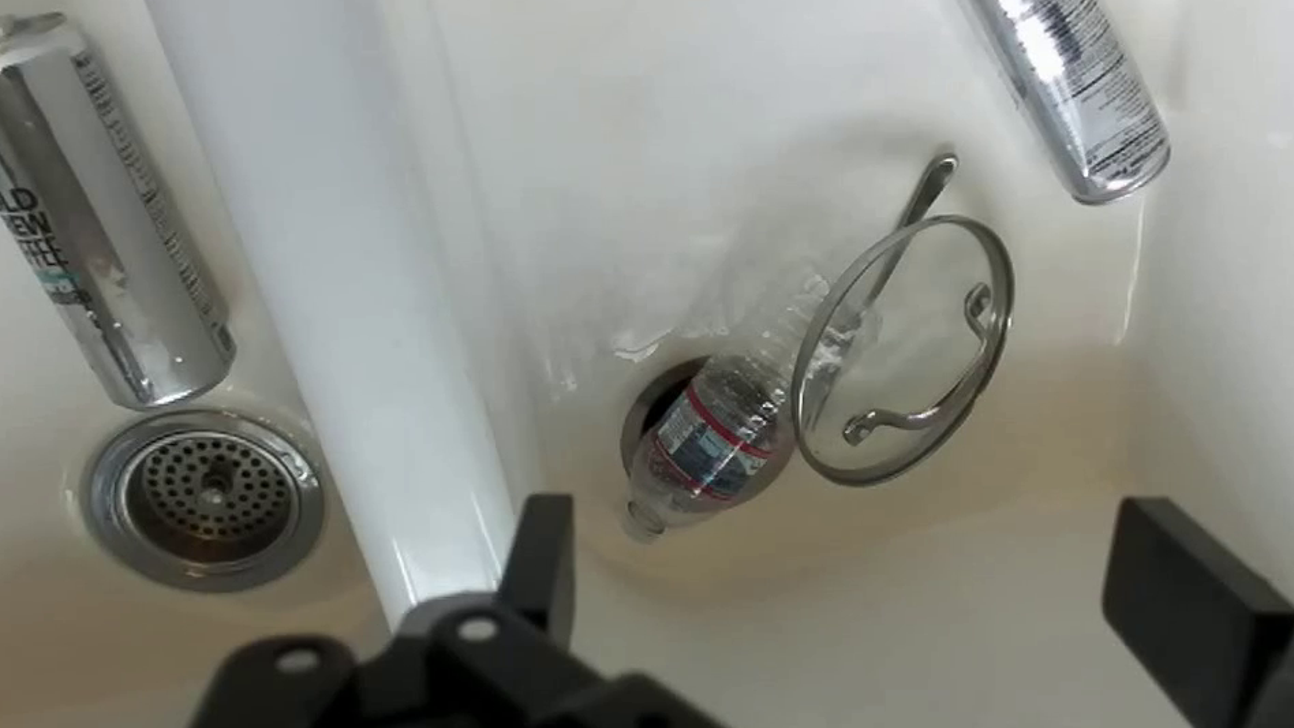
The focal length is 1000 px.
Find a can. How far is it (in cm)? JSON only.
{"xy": [17, 84], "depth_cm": 36.9}
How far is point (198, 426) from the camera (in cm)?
50.3
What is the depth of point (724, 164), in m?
0.445
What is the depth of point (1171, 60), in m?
0.454
